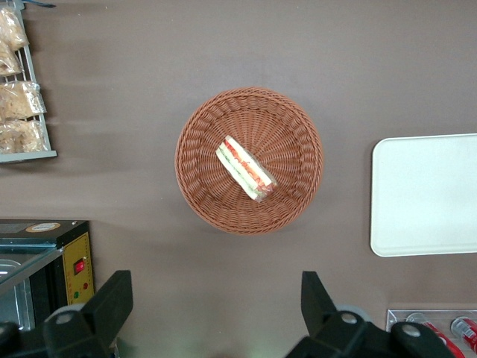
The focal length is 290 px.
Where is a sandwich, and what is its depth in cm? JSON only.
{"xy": [247, 167], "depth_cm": 53.2}
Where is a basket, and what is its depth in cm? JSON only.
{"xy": [200, 187], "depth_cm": 62.0}
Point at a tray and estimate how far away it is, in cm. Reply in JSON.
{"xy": [428, 193], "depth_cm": 62.9}
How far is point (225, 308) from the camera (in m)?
0.688
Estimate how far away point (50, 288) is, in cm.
53.7
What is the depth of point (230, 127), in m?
0.607
